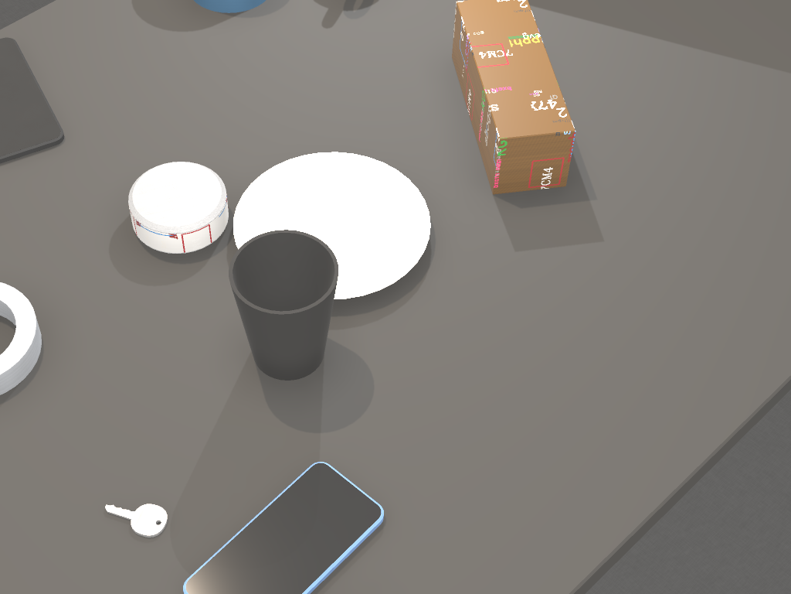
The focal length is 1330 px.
Q1. Please report the distance between the lens and the plate at <342, 215>. I need it in millimeters.
A1. 1192 millimetres

Q2. Camera-to-point <462, 8> range? I need it in millimeters.
A2. 1270 millimetres

Q3. how far apart the box at <511, 96> and the can at <178, 207>
I need it in millimeters.
A3. 312 millimetres

Q4. Quick check: how far is point <161, 222> from the plate at <342, 215>? I need it in millimeters.
A4. 161 millimetres

Q5. How much distance separates the camera from the cup at <285, 285>? I need it in millimeters.
A5. 1085 millimetres

